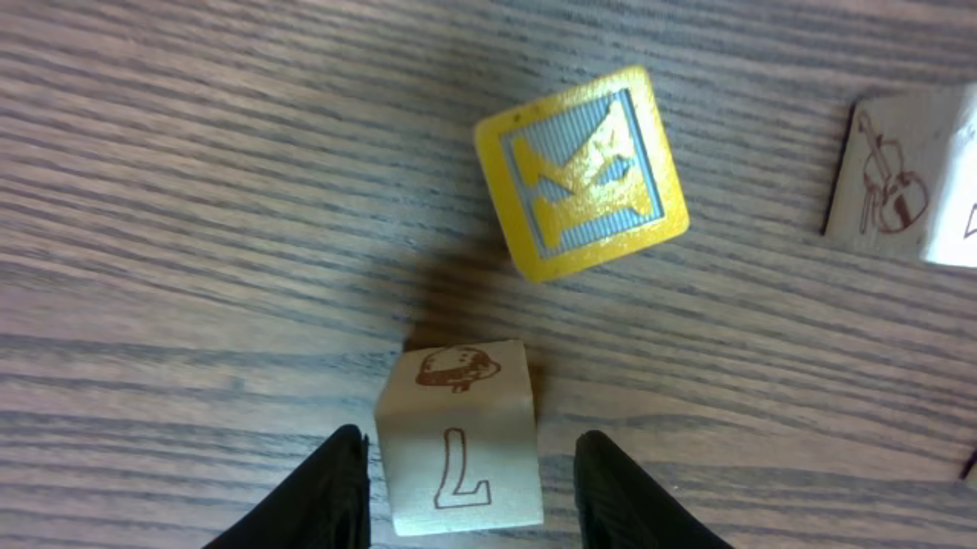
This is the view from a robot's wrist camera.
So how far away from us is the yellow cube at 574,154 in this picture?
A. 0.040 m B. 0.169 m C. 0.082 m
C

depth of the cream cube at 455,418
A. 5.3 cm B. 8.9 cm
B

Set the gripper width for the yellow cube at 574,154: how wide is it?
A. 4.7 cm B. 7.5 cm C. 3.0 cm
C

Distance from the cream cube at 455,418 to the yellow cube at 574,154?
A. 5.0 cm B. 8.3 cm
A

